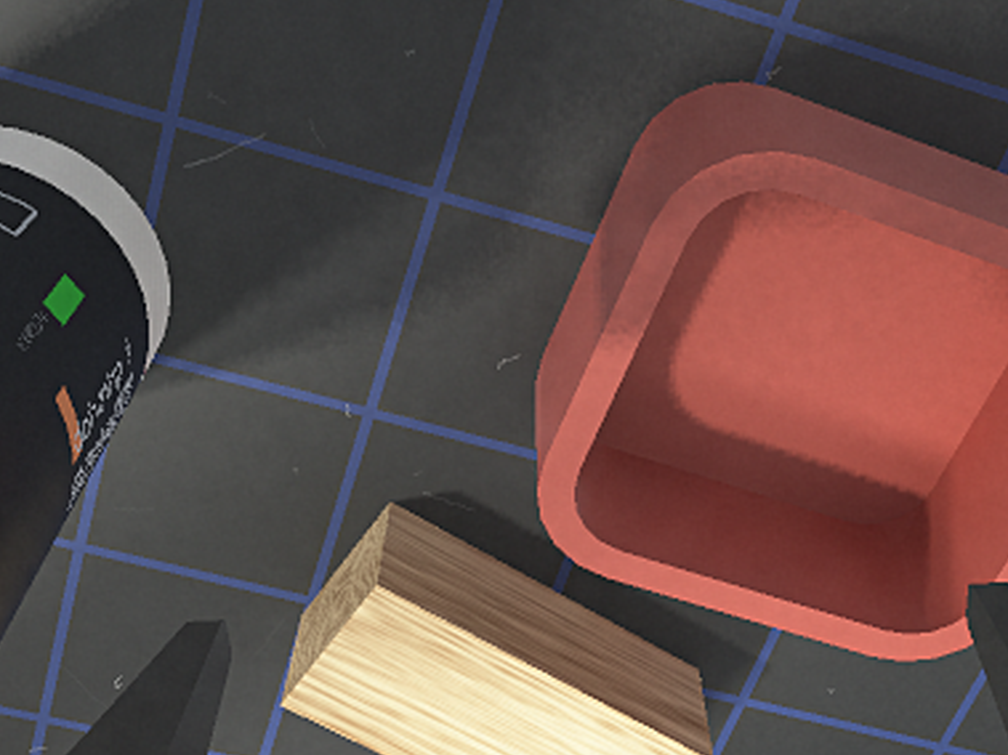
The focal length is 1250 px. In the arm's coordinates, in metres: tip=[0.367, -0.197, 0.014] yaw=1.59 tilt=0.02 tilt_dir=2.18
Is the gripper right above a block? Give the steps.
Block: at (498, 687)
Where the gripper would land: (572, 286)
Gap right in the picture ~ -0.019 m
Gap up in the picture ~ -0.076 m
Picture right, in the arm's axes = (cos(yaw), sin(yaw)) = (cos(1.59), sin(1.59)) = (-0.019, 1.000)
Picture up, in the arm's axes = (-sin(yaw), cos(yaw)) = (-1.000, -0.019)
Move = gap right * picture right + gap up * picture up = -0.019 * (-0.019, 1.000) + (-0.076) * (-1.000, -0.019) = (0.076, -0.018) m
Target = tip + move = (0.367, -0.197) + (0.076, -0.018) = (0.443, -0.215) m
Distance to move = sqrt(0.076**2 + (-0.018)**2) = 0.078 m
Lined up (within 0.02 m)? 0.078 >= 0.02, so no
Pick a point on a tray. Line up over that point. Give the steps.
Tray: at (833, 376)
Where the gripper would land: (572, 286)
Gap right in the picture ~ 0.052 m
Gap up in the picture ~ -0.022 m
Picture right, in the arm's axes = (cos(yaw), sin(yaw)) = (cos(1.59), sin(1.59)) = (-0.019, 1.000)
Picture up, in the arm's axes = (-sin(yaw), cos(yaw)) = (-1.000, -0.019)
Move = gap right * picture right + gap up * picture up = 0.052 * (-0.019, 1.000) + (-0.022) * (-1.000, -0.019) = (0.021, 0.052) m
Target = tip + move = (0.367, -0.197) + (0.021, 0.052) = (0.388, -0.145) m
Distance to move = sqrt(0.021**2 + 0.052**2) = 0.056 m
Lined up before moving (within 0.02 m)? 0.056 >= 0.02, so no
